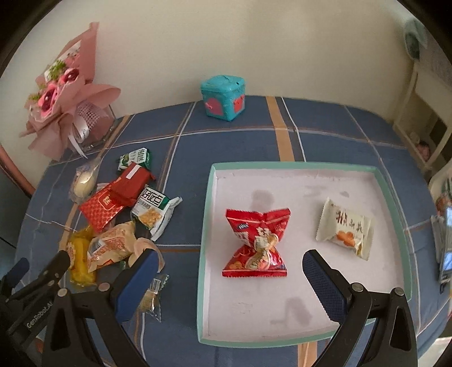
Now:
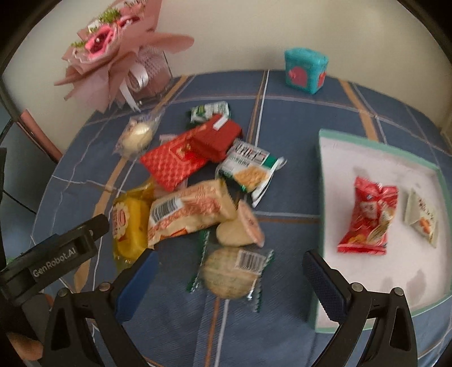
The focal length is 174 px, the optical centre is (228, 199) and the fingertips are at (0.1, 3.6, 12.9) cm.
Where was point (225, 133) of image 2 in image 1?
[134, 182]
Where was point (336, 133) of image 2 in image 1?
[231, 163]
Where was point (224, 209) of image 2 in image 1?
[126, 245]
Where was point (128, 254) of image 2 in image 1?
[78, 278]
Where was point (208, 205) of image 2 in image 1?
[118, 243]
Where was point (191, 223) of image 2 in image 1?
[113, 256]
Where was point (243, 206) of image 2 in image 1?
[139, 242]
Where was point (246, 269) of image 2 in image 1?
[148, 289]
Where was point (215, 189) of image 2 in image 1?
[124, 230]
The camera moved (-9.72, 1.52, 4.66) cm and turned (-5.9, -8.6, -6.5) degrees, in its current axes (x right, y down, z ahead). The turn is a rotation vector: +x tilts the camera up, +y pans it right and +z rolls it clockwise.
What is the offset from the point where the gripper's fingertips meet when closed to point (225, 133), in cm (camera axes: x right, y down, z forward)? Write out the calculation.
Same point in image 1: (134, 182)
Lens distortion: too large to triangulate
Estimated depth ≈ 20.5 cm
Right of the camera ≈ -0.4 cm
Down from the camera ≈ -8.2 cm
From the fingertips = (right, down, depth) − fingertips = (-0.4, -8.2, 20.5) − (0.1, 3.6, 12.9) = (-0.5, -11.8, 7.6) cm
Between the fingers? no
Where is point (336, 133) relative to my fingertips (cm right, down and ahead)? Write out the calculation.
Same point in image 1: (231, 163)
Lens distortion: too large to triangulate
Estimated depth ≈ 18.6 cm
Right of the camera ≈ 14.2 cm
Down from the camera ≈ -8.7 cm
From the fingertips = (right, down, depth) − fingertips = (14.2, -8.7, 18.6) − (0.1, 3.6, 12.9) = (14.1, -12.3, 5.7) cm
Between the fingers? no
